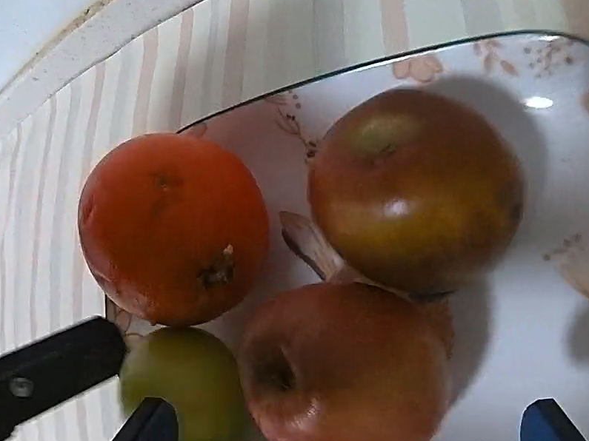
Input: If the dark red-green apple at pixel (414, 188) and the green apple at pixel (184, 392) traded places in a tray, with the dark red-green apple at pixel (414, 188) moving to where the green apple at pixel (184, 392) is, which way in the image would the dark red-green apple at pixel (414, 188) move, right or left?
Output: left
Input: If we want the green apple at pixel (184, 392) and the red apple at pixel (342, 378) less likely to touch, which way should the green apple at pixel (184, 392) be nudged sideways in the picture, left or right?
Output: left
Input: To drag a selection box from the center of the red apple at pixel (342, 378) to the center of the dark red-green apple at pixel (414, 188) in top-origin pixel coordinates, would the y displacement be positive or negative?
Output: negative
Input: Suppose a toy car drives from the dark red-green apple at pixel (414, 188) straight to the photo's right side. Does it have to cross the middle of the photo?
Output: no
